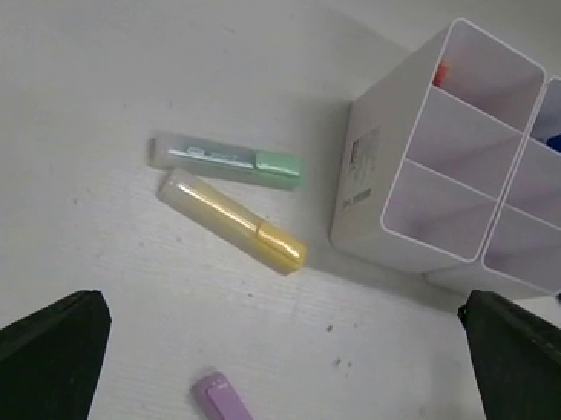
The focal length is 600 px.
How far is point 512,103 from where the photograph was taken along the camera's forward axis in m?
0.471

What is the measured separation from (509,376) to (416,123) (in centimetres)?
32.0

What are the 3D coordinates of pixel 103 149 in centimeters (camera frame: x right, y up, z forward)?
(-12.0, 4.1, 41.8)

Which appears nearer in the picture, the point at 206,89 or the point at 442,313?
the point at 206,89

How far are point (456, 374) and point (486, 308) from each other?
15.97 inches

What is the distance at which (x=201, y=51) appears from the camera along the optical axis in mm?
474

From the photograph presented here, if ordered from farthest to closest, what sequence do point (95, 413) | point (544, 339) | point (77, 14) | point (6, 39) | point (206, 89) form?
point (206, 89) > point (77, 14) > point (6, 39) > point (95, 413) > point (544, 339)

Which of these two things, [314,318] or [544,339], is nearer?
[544,339]

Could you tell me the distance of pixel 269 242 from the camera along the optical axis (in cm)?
44.0

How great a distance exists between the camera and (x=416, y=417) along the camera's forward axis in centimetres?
47.5

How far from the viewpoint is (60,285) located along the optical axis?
1.251ft

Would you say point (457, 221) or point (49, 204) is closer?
point (49, 204)

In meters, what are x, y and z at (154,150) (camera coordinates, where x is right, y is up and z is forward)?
(-0.089, 0.042, 0.434)

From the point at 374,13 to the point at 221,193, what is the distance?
25.7cm

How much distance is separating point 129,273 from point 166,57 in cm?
16.6

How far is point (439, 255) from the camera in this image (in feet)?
1.468

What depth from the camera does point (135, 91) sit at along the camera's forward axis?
440mm

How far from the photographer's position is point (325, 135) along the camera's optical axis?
0.508 meters

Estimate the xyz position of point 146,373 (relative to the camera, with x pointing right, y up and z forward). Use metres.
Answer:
(-0.087, -0.106, 0.390)

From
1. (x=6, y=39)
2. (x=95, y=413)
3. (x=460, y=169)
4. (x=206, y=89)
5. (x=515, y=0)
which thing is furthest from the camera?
(x=515, y=0)

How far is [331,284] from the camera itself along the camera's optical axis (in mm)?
472

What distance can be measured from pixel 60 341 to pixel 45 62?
1.110 feet

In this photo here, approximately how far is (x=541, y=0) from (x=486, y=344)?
0.697 meters
